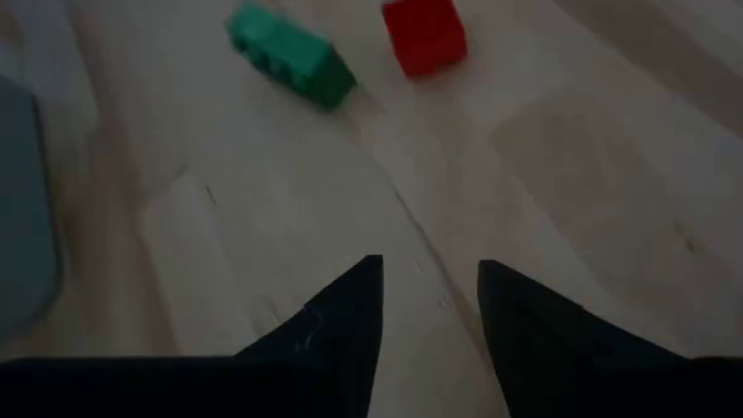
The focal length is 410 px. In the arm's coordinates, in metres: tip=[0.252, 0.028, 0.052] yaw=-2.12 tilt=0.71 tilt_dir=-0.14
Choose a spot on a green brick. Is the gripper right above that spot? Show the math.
Green brick: pixel (288, 53)
Going straight down, the gripper lands at: (472, 287)
Error right in the image ≈ -0.075 m
Error up in the image ≈ 0.105 m
Image right, in the arm's axes = (cos(yaw), sin(yaw)) = (cos(-2.12), sin(-2.12)) = (-0.522, -0.853)
Image up, in the arm's axes = (-sin(yaw), cos(yaw)) = (0.853, -0.522)
Move = error right × image right + error up × image up = -0.075 × (-0.522, -0.853) + 0.105 × (0.853, -0.522) = (0.129, 0.009) m
Target = tip + move = (0.252, 0.028) + (0.129, 0.009) = (0.381, 0.037) m
Length of the move = √(0.129² + 0.009²) = 0.129 m
Lined up (within 0.02 m)? 0.129 ≥ 0.02, so no
